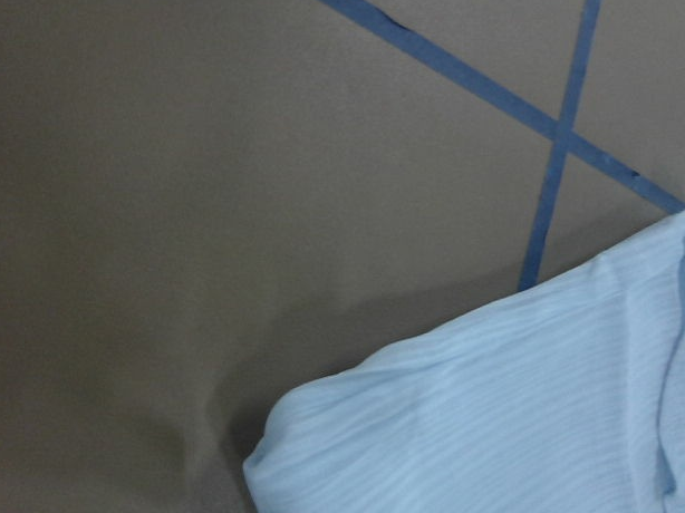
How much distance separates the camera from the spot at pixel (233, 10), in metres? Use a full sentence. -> The distance between the lens and the spot at pixel (233, 10) is 0.162 metres.
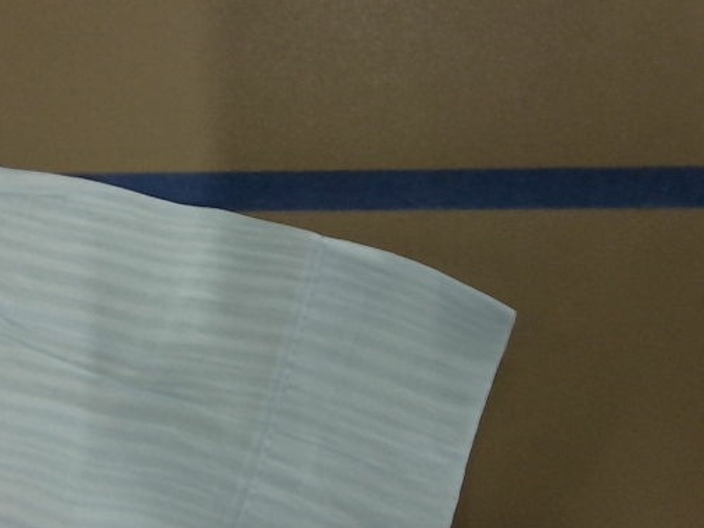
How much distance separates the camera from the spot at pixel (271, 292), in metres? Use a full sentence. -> The distance between the lens and the spot at pixel (271, 292) is 0.161 metres.
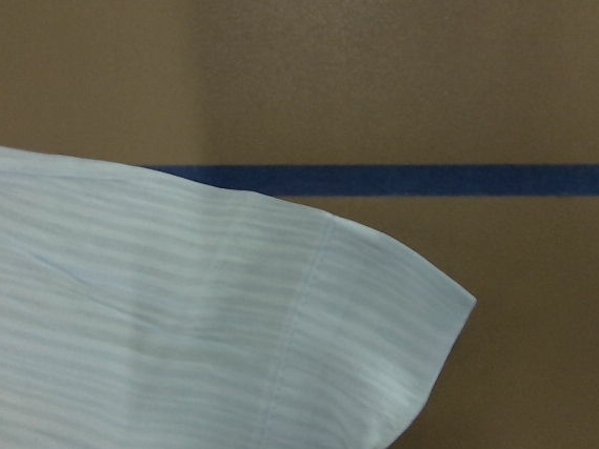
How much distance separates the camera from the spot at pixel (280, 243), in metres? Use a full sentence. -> The distance between the lens and the spot at pixel (280, 243) is 0.155 metres.
